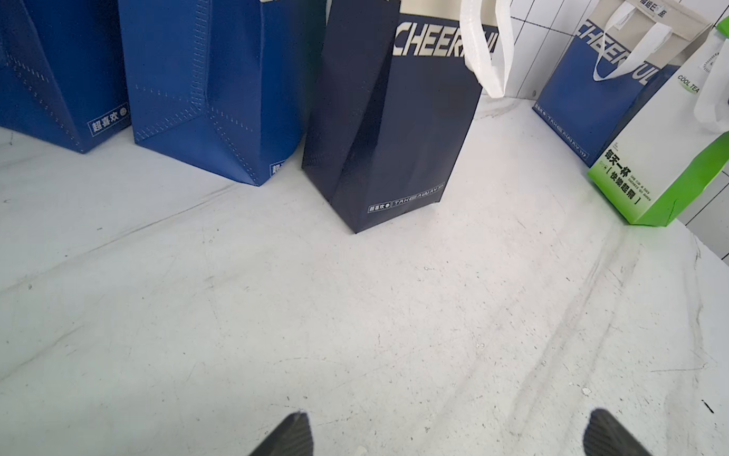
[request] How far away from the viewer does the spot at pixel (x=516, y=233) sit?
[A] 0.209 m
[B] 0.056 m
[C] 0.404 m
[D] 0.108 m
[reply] C
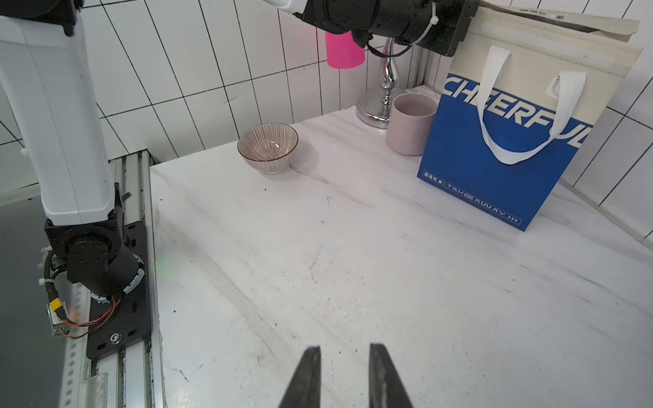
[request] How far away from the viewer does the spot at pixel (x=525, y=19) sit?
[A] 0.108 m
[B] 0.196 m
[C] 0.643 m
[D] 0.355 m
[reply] D
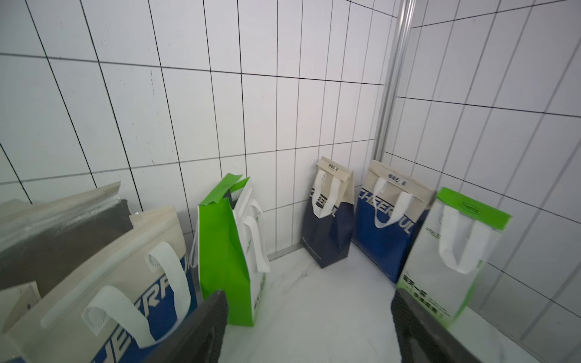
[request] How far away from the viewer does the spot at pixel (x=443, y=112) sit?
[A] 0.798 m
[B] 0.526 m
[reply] B
